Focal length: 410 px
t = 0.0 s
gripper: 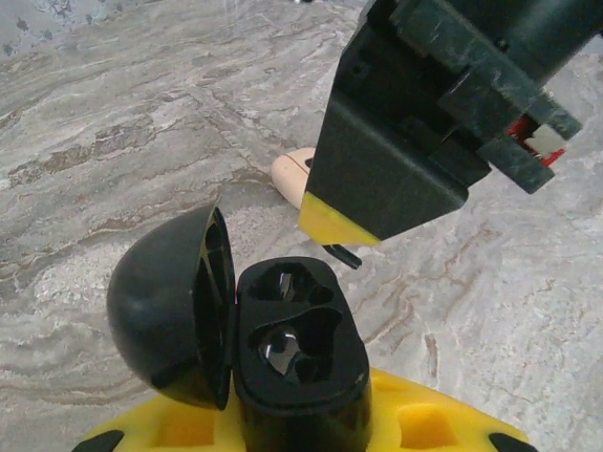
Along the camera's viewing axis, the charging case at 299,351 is 7 cm out.
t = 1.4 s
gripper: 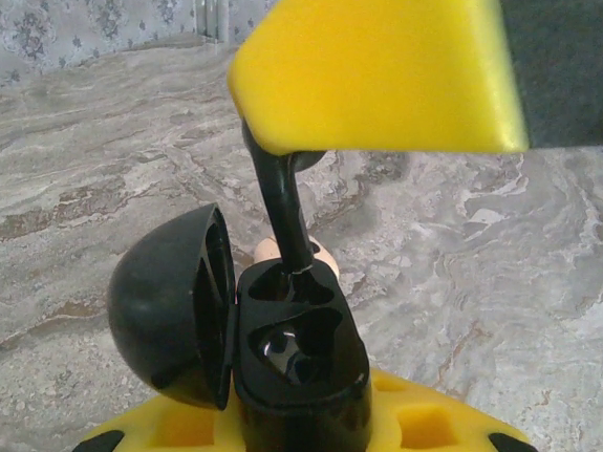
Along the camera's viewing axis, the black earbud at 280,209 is 7 cm out.
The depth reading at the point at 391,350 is 24 cm.
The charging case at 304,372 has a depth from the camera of 7 cm.
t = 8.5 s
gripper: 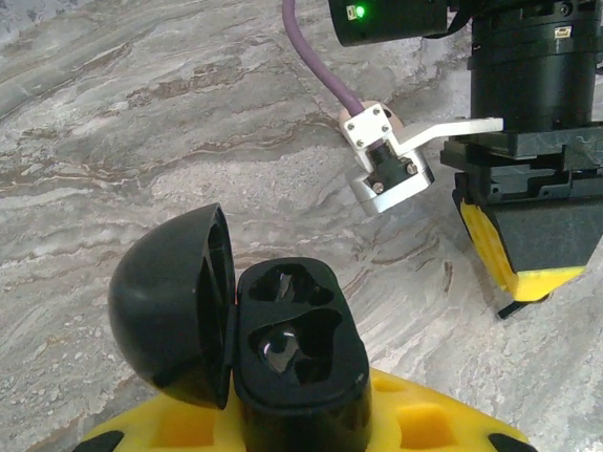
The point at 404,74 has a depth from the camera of 41 cm.
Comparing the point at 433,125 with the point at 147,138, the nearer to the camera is the point at 433,125.
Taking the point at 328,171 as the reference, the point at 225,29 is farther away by 13 cm.
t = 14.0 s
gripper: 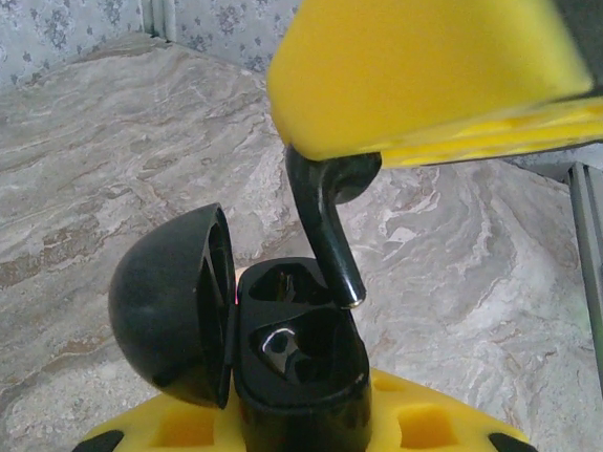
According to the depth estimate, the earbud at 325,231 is 7 cm from the camera.
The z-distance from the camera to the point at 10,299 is 32 cm.
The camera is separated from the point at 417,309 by 38 cm.
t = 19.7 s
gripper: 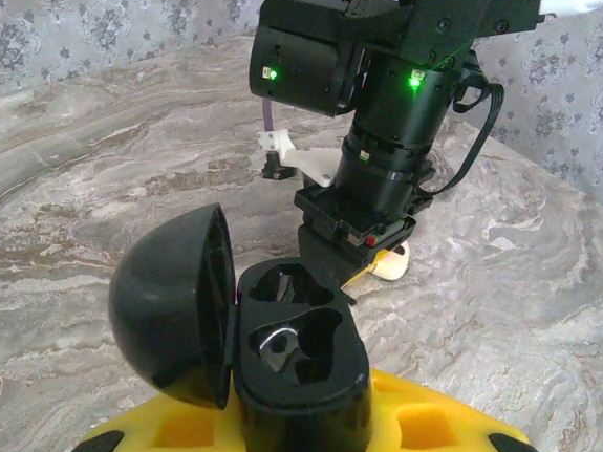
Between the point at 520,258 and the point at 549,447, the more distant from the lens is the point at 520,258.
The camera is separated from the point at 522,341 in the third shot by 24 cm.
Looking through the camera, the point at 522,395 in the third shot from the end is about 22 cm away.
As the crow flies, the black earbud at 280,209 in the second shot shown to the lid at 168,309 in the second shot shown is 3 cm.
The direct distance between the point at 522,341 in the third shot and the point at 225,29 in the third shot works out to 42 cm.
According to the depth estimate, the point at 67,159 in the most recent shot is 40 cm from the camera.
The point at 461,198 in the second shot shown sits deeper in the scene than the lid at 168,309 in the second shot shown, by 32 cm.
